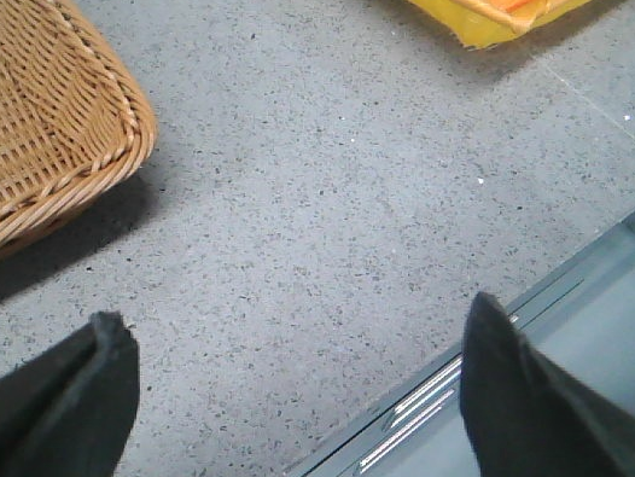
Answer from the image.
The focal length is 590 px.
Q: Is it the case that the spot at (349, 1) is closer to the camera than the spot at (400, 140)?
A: No
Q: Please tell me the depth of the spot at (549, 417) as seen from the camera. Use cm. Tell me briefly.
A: Looks like 8.8 centimetres.
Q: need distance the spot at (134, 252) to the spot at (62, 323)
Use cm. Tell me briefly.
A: Around 4.9 centimetres.
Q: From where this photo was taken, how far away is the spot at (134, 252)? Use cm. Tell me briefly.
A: Roughly 31.3 centimetres from the viewpoint.
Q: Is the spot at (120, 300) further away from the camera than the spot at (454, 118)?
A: No
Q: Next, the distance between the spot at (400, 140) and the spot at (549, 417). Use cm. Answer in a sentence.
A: The distance is about 29.1 centimetres.
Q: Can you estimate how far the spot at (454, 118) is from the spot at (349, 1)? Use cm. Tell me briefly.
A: Around 12.7 centimetres, point to point.
